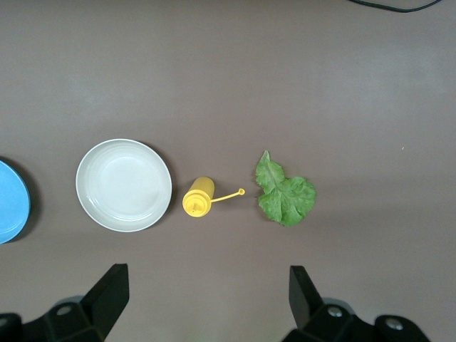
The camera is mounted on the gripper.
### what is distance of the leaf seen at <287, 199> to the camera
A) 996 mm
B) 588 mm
B

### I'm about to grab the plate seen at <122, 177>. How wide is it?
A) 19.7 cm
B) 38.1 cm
A

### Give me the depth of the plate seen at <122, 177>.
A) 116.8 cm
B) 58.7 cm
B

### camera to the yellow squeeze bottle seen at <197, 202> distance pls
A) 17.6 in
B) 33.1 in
A

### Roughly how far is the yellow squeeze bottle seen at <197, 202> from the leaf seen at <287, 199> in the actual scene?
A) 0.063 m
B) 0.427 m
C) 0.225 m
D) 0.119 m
C

